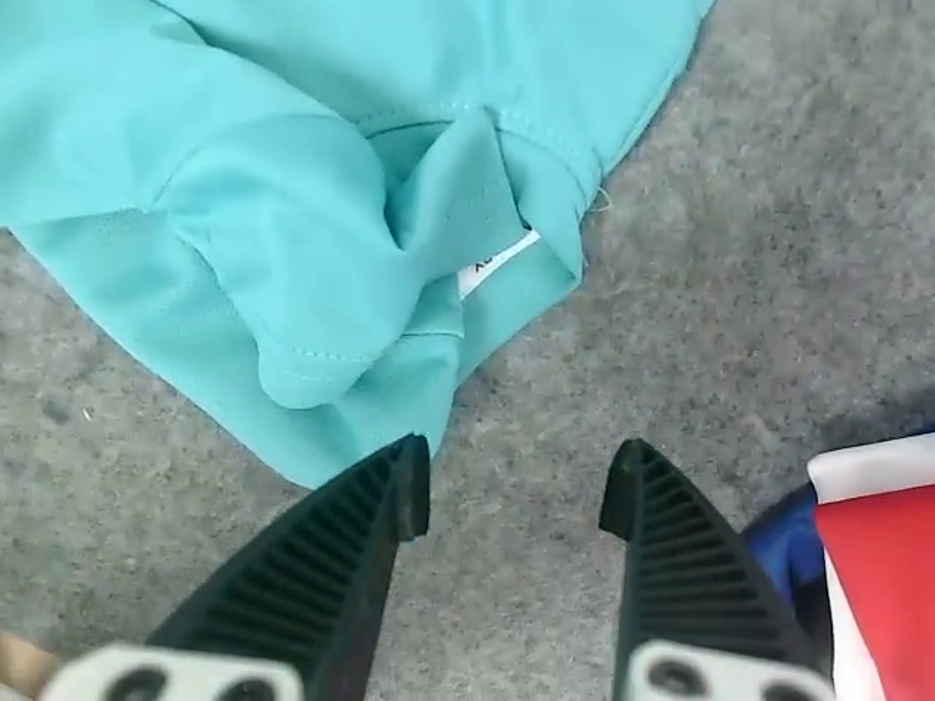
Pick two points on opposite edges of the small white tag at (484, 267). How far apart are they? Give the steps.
Actual size ≈ 2.6 cm
Edges: (459, 287), (530, 231)
Size in pixels = √((530 - 459)² + (287 - 231)²) = 90 px
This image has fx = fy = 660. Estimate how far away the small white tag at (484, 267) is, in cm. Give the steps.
Distance from the camera = focal length × actual size / size in pixels = 660 × 2.6 / 90 = 19.1 cm
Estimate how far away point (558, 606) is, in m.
0.233
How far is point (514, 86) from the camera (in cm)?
17.6
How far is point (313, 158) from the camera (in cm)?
15.5
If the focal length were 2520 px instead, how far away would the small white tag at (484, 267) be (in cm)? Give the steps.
Distance from the camera = focal length × actual size / size in pixels = 2520 × 2.6 / 90 = 72.8 cm
